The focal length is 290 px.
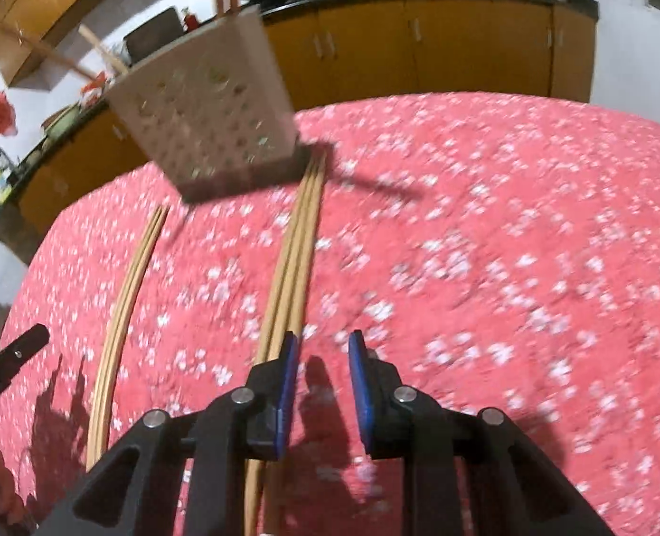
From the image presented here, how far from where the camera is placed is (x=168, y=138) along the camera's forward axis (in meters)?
0.197

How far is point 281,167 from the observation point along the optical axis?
0.229m

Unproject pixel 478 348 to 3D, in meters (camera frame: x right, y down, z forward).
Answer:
(0.073, 0.040, 0.126)

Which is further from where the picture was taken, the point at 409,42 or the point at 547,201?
the point at 409,42

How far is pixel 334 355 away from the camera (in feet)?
0.468

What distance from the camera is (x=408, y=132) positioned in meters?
0.247

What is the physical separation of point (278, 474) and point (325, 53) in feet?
4.470

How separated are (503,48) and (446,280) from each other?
1.510m

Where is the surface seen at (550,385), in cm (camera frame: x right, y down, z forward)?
(10.8, 5.7, 10.4)

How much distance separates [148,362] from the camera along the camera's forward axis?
16.4cm

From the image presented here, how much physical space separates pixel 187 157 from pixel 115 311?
0.145 metres

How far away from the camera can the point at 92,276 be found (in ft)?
0.790

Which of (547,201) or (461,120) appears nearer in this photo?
(547,201)

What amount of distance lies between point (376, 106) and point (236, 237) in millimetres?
217

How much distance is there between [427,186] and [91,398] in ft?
1.007

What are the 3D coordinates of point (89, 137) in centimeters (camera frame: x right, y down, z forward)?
(-138.1, -76.2, 112.7)

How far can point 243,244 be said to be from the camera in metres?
0.205

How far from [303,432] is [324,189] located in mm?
170

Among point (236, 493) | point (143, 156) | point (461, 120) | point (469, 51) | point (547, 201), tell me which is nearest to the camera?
point (236, 493)

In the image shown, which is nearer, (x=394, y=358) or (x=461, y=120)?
(x=394, y=358)

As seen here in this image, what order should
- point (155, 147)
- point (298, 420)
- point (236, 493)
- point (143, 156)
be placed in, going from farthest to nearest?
point (143, 156), point (155, 147), point (298, 420), point (236, 493)

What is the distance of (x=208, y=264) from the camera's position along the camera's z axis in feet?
0.661

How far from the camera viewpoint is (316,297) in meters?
0.165
